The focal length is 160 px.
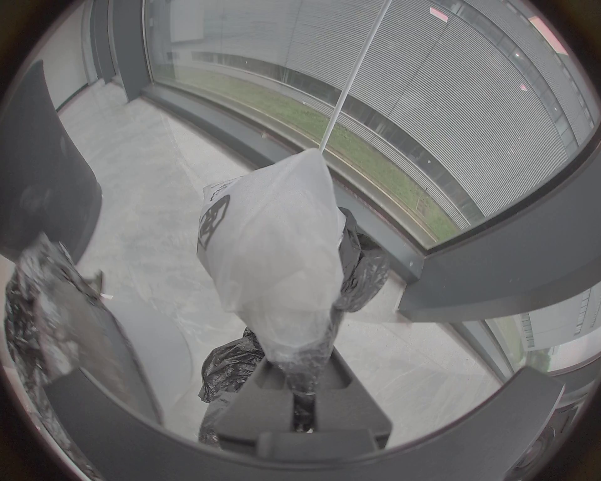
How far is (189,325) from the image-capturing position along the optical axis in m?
0.218

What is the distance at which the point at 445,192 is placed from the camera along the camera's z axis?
0.750 feet

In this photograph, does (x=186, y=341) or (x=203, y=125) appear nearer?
(x=186, y=341)

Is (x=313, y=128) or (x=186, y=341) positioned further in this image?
(x=313, y=128)

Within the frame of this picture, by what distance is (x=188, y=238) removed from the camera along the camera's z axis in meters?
0.268

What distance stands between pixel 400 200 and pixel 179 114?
0.694 m

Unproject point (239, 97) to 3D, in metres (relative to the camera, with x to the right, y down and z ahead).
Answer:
(-0.158, -0.381, 0.327)

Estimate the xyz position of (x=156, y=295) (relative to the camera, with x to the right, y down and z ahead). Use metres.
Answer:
(-0.251, 0.096, 0.219)

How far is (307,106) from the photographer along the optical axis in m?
0.269

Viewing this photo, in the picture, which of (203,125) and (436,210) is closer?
(436,210)

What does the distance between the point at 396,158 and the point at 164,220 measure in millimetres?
462

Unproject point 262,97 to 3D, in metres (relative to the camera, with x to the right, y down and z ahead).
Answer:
(-0.088, -0.339, 0.299)

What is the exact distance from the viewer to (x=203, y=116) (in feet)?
1.128

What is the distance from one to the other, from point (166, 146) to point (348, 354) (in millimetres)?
659

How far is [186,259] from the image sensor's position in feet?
0.834

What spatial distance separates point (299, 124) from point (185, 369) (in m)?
0.522

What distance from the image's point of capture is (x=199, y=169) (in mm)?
324

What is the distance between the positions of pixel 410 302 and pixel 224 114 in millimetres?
660

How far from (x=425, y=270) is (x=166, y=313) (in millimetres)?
520

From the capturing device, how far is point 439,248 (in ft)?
0.953

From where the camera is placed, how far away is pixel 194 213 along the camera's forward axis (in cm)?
28.6
